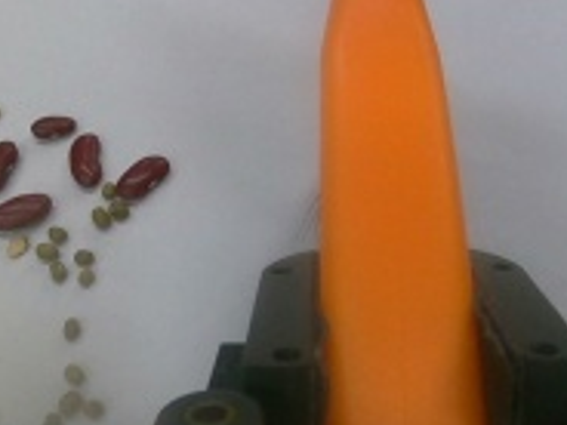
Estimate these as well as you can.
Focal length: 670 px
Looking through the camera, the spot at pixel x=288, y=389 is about 7.4 centimeters away.
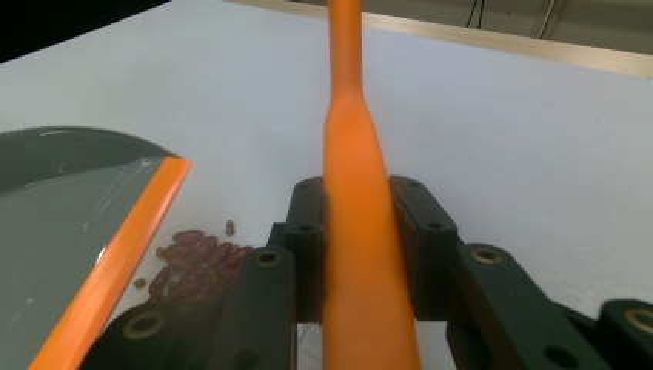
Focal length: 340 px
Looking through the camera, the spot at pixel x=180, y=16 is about 45.9 centimeters away.
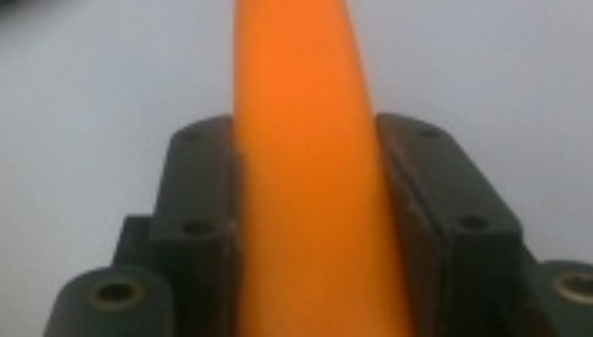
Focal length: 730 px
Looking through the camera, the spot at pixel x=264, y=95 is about 10.0 centimeters away.
